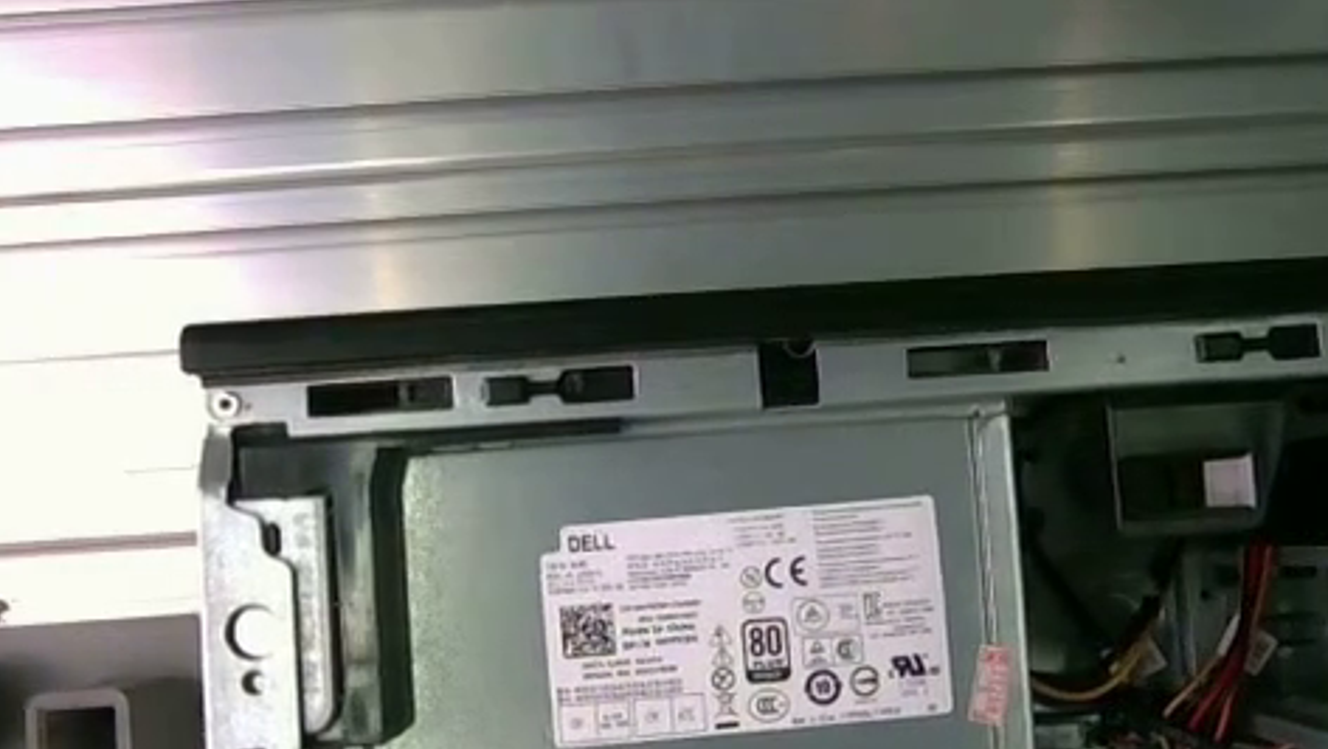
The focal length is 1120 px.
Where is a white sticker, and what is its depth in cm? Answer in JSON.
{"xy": [783, 618], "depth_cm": 21.6}
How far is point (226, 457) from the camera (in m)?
0.203
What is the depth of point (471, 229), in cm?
37.9
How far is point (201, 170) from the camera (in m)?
0.378
